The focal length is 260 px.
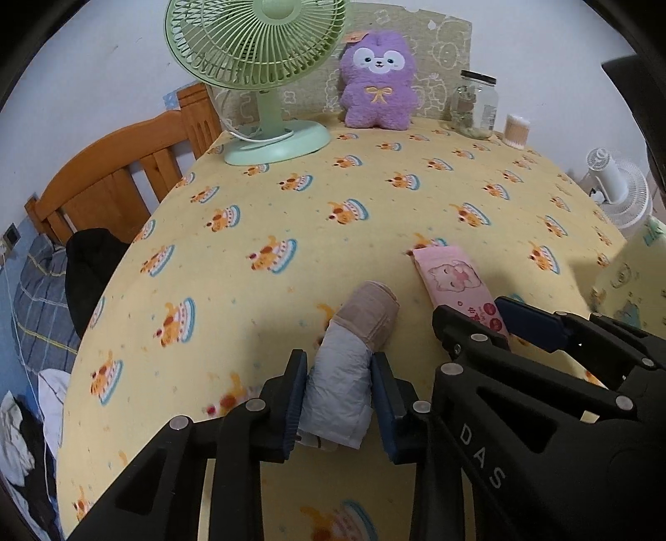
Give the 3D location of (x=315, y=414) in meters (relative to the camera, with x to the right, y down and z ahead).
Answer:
(-0.008, 0.048, 0.093)

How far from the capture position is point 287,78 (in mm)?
224

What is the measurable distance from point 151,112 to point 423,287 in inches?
26.57

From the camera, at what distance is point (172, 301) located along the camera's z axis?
16.6 centimetres

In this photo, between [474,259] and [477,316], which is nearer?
[477,316]

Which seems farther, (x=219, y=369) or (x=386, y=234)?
(x=386, y=234)

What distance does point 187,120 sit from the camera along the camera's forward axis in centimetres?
39.5

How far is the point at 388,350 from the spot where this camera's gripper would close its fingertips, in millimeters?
30

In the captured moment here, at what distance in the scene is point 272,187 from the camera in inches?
10.23

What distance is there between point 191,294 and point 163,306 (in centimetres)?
2.6

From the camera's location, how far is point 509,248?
184mm

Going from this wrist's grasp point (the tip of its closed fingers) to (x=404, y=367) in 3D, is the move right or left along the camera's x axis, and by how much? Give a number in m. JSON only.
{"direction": "right", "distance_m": 0.037}

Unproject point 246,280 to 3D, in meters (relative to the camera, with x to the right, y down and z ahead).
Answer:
(-0.064, -0.008, 0.175)

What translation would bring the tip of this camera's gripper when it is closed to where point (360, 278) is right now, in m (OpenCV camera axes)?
(0.016, -0.043, 0.040)

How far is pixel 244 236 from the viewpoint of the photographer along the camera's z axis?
0.21m

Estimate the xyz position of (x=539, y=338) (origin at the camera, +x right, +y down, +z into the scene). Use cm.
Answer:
(10.5, 2.4, 10.0)

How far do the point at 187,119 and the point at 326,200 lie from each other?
1.476 feet

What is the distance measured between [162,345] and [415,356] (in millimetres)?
161

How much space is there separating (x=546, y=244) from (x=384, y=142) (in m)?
0.28

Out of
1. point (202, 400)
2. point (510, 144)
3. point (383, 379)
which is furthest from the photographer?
point (510, 144)

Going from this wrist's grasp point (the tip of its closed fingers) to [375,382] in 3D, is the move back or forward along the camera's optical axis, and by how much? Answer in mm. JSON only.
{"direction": "back", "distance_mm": 33}

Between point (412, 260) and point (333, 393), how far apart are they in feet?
0.38

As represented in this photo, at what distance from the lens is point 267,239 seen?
201 millimetres

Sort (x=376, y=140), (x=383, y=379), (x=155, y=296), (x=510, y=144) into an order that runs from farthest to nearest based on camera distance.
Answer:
(x=510, y=144), (x=376, y=140), (x=155, y=296), (x=383, y=379)

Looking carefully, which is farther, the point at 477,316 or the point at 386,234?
the point at 386,234

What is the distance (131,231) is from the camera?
597 millimetres

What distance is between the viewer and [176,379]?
128 mm
